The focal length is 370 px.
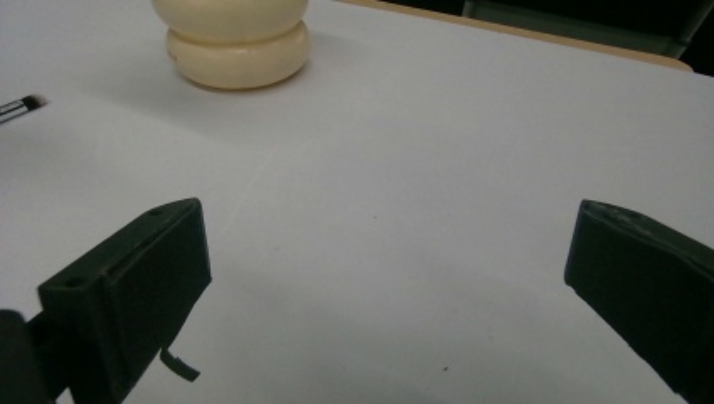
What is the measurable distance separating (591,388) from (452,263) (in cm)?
6.4

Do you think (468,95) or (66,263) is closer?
(66,263)

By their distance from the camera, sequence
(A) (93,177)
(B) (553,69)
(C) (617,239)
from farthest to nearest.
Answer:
(B) (553,69), (A) (93,177), (C) (617,239)

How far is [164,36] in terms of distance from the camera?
1.046ft

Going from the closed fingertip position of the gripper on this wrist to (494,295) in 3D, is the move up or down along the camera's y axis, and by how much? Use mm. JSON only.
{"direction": "down", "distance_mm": 32}

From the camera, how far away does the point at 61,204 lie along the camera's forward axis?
17.3 cm

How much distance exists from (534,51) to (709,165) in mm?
170

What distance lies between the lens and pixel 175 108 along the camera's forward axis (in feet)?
0.776

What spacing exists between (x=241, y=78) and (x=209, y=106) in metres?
0.028

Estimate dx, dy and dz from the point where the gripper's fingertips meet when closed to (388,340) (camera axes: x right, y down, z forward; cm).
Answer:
(0.3, 4.4, 2.1)

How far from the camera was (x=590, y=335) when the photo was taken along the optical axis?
0.137m

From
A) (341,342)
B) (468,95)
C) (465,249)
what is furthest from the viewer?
(468,95)

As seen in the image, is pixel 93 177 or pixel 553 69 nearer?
pixel 93 177

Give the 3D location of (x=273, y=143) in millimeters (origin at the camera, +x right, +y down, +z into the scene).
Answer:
(-48, -34, 214)

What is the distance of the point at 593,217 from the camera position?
0.079m

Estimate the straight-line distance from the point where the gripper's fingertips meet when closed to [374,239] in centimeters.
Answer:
5.5

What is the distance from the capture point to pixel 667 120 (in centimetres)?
25.3

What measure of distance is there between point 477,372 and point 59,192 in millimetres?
205

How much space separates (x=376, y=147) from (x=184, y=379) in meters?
0.149

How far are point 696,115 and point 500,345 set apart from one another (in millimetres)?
255

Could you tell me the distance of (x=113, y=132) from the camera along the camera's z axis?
0.708ft

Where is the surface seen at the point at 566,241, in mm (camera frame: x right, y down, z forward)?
(98, 19, 170)

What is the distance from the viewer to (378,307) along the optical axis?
5.61 inches

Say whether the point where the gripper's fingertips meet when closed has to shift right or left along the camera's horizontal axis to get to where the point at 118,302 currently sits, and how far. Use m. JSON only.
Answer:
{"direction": "left", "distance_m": 0.048}

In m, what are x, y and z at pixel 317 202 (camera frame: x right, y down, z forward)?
(-0.019, 0.001, 0.181)

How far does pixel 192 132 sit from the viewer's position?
22.0 cm

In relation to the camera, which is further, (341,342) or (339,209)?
(339,209)
